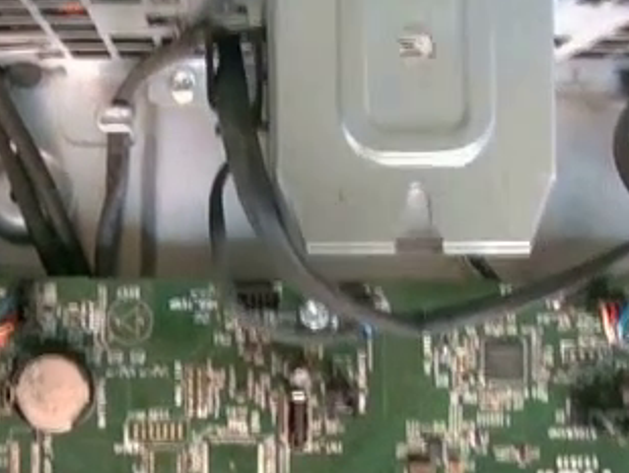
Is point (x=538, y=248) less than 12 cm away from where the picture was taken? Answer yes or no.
No
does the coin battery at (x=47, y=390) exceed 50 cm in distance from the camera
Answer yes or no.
No
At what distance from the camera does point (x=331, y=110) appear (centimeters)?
14.1 cm from the camera.
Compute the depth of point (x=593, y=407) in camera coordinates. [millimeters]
Roughly 232 mm.
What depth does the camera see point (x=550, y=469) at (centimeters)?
It's about 23.1 cm away.
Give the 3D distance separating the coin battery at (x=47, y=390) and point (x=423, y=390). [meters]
It's about 0.102 m.
